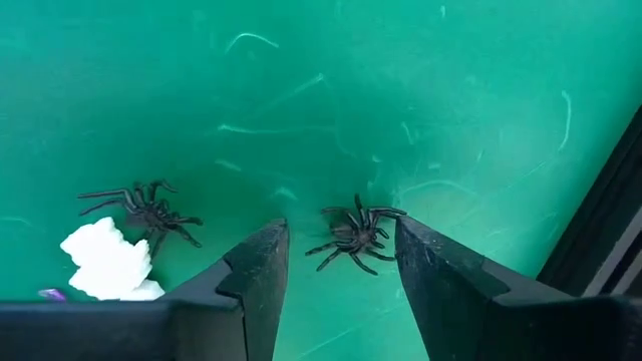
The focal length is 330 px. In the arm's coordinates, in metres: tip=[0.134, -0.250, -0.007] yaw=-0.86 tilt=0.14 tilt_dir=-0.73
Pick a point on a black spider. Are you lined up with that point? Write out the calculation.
Black spider: pixel (357, 238)
Going straight down, the gripper lands at: (349, 230)
Error right in the picture ≈ 0.004 m
Error up in the picture ≈ -0.003 m
Picture right, in the arm's axes = (cos(yaw), sin(yaw)) = (cos(-0.86), sin(-0.86)) = (0.652, -0.758)
Picture up, in the arm's axes = (-sin(yaw), cos(yaw)) = (0.758, 0.652)
Move = error right × picture right + error up × picture up = 0.004 × (0.652, -0.758) + (-0.003) × (0.758, 0.652) = (0.000, -0.005) m
New position = tip + move = (0.134, -0.250) + (0.000, -0.005) = (0.134, -0.255) m
Length of the move = √(0.000² + (-0.005)²) = 0.005 m
Lined up (within 0.02 m)? 0.005 < 0.02, so yes
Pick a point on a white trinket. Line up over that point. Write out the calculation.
White trinket: pixel (105, 266)
Going straight down, the gripper lands at: (349, 230)
Error right in the picture ≈ -0.073 m
Error up in the picture ≈ -0.002 m
Picture right, in the arm's axes = (cos(yaw), sin(yaw)) = (cos(-0.86), sin(-0.86)) = (0.652, -0.758)
Picture up, in the arm's axes = (-sin(yaw), cos(yaw)) = (0.758, 0.652)
Move = error right × picture right + error up × picture up = -0.073 × (0.652, -0.758) + (-0.002) × (0.758, 0.652) = (-0.049, 0.054) m
New position = tip + move = (0.134, -0.250) + (-0.049, 0.054) = (0.085, -0.196) m
Length of the move = √((-0.049)² + 0.054²) = 0.073 m
Already lined up (within 0.02 m)? 0.073 ≥ 0.02, so no
